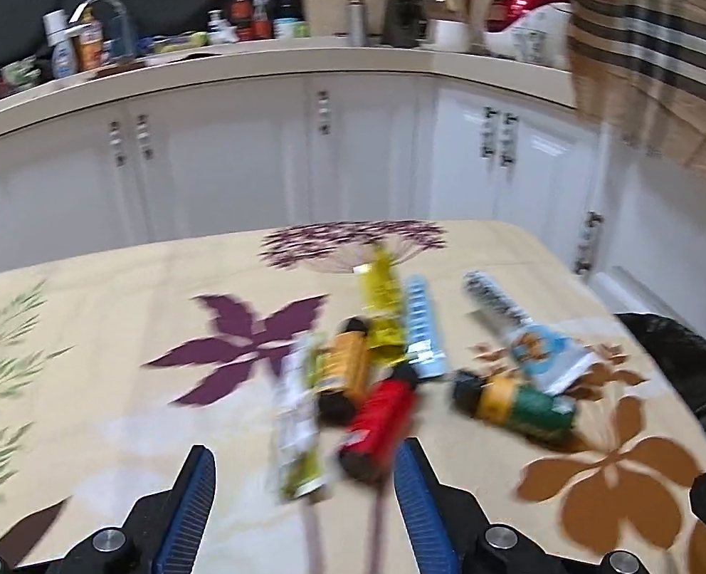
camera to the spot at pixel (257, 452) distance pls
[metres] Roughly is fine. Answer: 0.20 meters
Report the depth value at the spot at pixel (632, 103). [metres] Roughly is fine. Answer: 0.48 meters
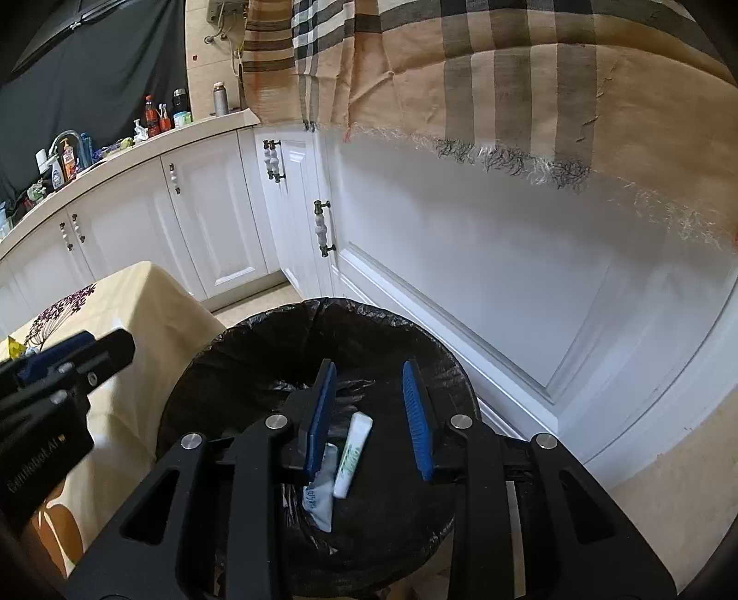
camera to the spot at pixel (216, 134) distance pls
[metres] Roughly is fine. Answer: 0.75 meters
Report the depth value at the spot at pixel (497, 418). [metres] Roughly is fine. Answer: 0.31 meters
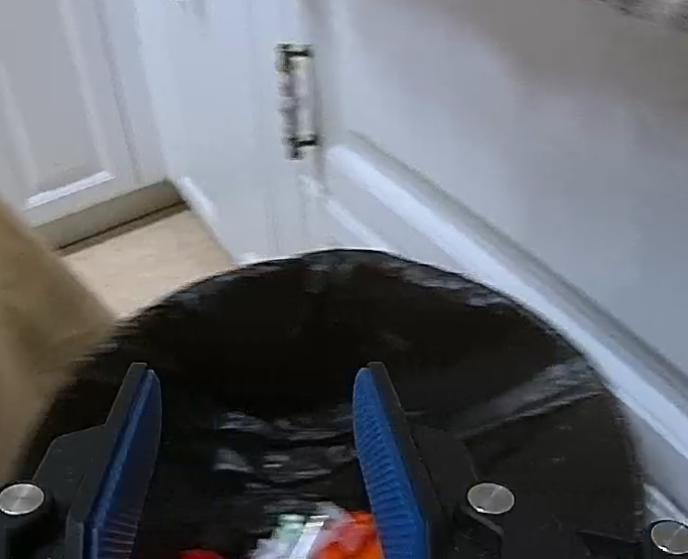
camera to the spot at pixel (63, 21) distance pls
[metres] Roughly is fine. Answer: 0.92 meters
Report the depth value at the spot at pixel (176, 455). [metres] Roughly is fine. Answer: 0.33 meters
